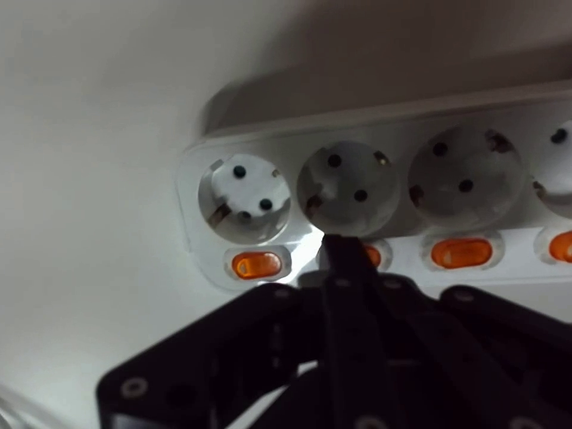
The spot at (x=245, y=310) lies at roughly 11 centimetres from the camera.
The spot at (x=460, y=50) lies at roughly 19 centimetres from the camera.
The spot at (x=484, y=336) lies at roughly 12 centimetres from the camera.
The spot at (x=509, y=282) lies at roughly 18 centimetres from the camera.
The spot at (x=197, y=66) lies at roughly 20 centimetres from the camera.
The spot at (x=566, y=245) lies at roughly 17 centimetres from the camera.
